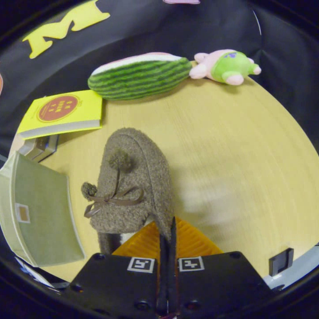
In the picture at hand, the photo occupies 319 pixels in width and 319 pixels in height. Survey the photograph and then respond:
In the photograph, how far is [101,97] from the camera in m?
0.380

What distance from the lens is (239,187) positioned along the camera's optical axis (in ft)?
0.762

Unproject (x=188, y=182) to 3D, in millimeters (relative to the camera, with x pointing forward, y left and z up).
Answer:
(259, -53, -50)

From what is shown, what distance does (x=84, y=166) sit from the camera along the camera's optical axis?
32.0 centimetres

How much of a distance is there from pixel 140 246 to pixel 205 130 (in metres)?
0.283

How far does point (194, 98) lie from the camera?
34.3 cm

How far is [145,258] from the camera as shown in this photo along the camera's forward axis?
7.1 centimetres

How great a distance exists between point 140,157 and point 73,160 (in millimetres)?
296

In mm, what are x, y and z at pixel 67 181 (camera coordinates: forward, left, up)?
(313, 242, -63)

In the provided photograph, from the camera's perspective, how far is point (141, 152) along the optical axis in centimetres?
14.1

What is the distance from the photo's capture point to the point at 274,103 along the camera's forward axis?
0.951 feet

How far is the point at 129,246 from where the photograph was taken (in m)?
0.083

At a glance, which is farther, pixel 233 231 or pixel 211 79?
pixel 211 79

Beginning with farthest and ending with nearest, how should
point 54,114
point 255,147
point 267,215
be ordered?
point 54,114 → point 255,147 → point 267,215

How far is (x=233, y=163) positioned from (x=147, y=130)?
20.6 cm

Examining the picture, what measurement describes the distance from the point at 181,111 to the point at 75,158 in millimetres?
311

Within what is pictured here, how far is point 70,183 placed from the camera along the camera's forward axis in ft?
1.022

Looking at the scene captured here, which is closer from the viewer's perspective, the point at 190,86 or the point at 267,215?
the point at 267,215

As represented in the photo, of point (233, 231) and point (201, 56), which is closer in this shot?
point (233, 231)

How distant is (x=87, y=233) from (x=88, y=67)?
2.166 ft

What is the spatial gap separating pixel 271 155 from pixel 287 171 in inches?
2.36

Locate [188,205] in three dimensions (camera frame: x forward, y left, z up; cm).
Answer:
(24.0, -5.1, -9.5)

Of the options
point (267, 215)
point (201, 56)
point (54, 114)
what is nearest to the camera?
point (267, 215)
